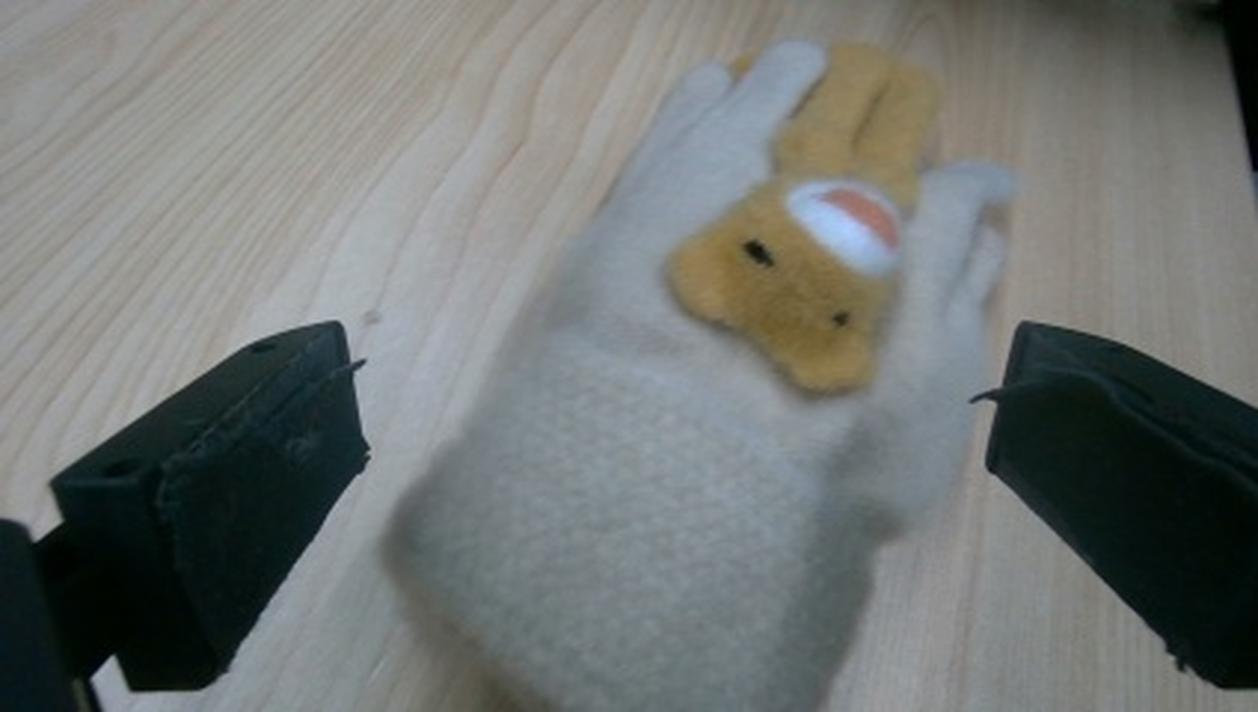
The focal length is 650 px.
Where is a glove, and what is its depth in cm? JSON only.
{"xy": [657, 508], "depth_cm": 9.8}
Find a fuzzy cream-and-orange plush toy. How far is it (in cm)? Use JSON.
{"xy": [784, 274], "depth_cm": 10.9}
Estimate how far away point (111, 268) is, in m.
0.154
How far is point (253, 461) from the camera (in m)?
0.064
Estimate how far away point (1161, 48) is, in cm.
25.8
